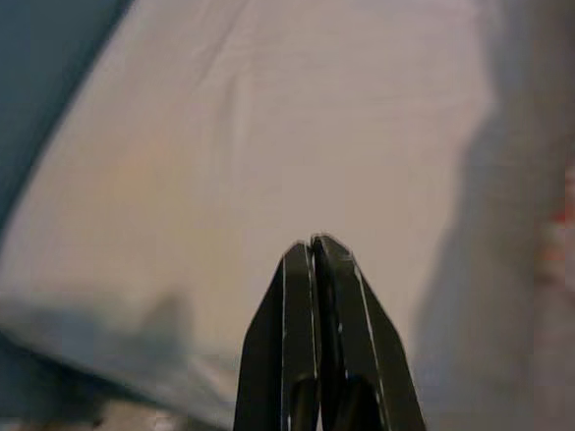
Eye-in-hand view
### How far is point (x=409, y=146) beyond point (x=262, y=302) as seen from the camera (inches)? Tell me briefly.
I'd say 8.9 inches.

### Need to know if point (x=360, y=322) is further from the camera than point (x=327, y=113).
No.

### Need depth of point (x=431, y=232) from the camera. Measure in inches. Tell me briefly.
10.6 inches, roughly.

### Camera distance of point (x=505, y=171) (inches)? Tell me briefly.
Roughly 11.3 inches from the viewpoint.

